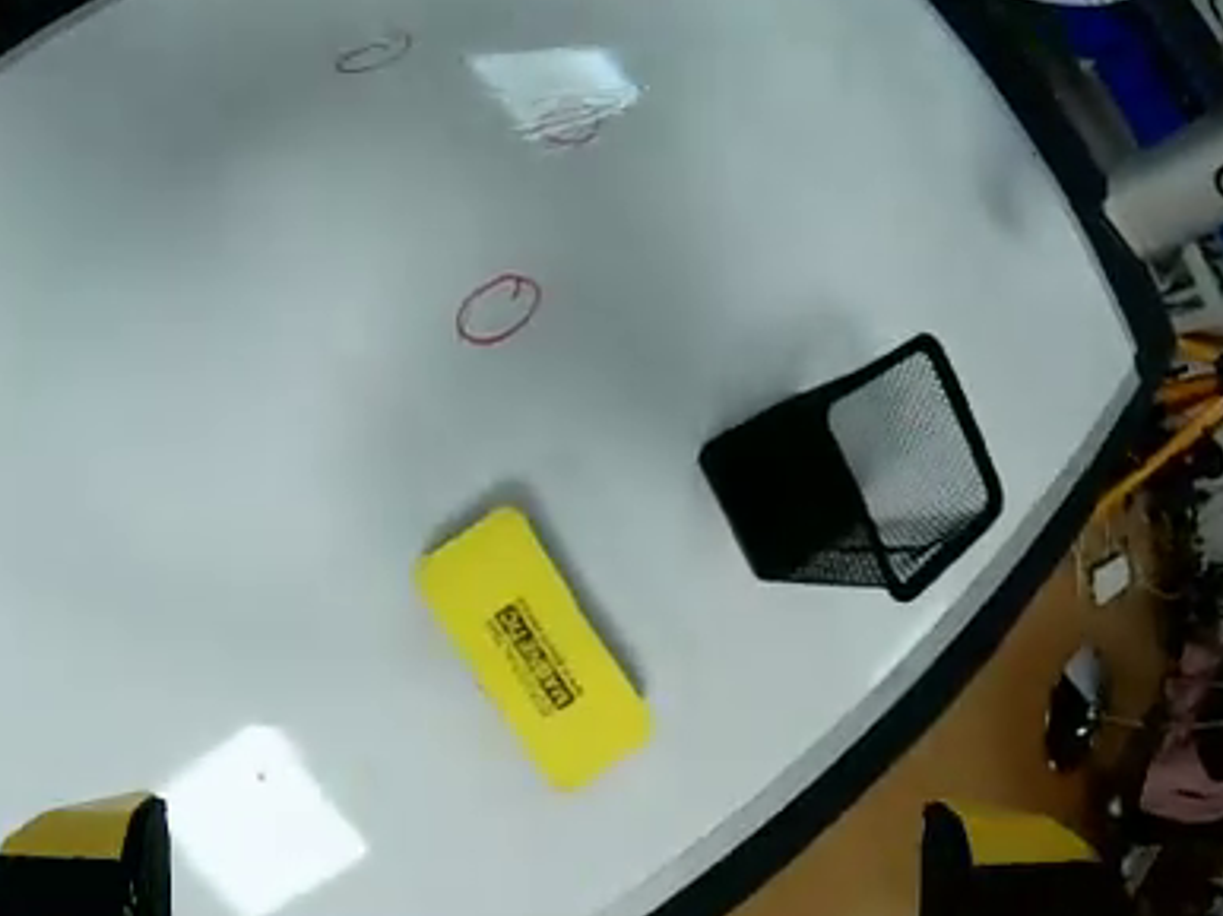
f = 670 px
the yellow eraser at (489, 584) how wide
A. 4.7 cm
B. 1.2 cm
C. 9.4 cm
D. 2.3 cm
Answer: A.
